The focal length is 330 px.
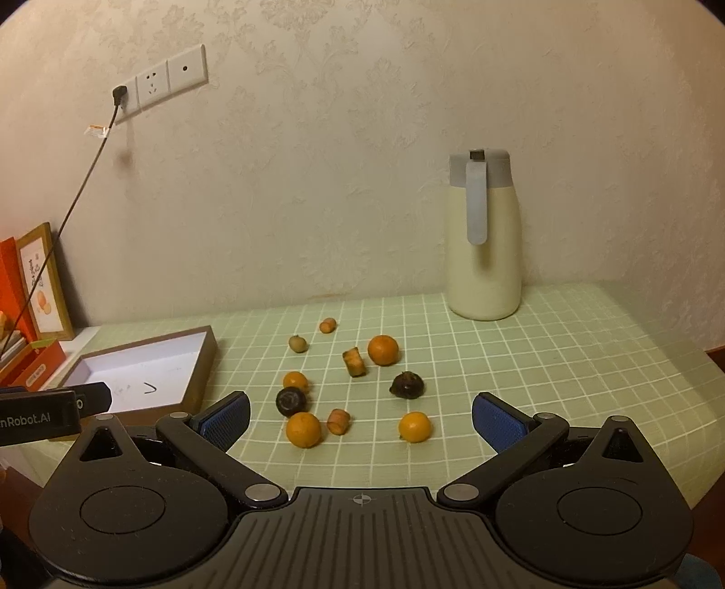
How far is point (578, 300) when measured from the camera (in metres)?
0.541

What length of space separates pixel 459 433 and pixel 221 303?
578mm

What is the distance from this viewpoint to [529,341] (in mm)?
464

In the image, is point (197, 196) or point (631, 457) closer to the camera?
point (631, 457)

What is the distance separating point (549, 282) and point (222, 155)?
698 mm

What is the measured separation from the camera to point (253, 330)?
60.5cm

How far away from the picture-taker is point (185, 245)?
0.652m

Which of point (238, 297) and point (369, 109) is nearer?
point (369, 109)

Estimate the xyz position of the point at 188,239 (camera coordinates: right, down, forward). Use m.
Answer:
(-0.369, -0.155, 0.646)

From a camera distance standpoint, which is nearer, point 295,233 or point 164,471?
point 164,471

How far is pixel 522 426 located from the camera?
0.092 metres

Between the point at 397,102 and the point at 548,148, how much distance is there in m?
0.292

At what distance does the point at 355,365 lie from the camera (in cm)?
43.9

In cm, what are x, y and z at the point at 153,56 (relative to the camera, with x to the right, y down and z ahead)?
(-43.3, -53.2, 45.0)

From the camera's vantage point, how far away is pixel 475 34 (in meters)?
0.422

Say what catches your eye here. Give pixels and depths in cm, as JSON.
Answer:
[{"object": "cream thermos jug", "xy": [483, 240], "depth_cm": 42.3}, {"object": "green checked tablecloth", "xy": [567, 363], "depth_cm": 40.5}]

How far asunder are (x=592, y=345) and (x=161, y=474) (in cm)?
53.6

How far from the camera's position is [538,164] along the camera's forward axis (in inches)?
20.66
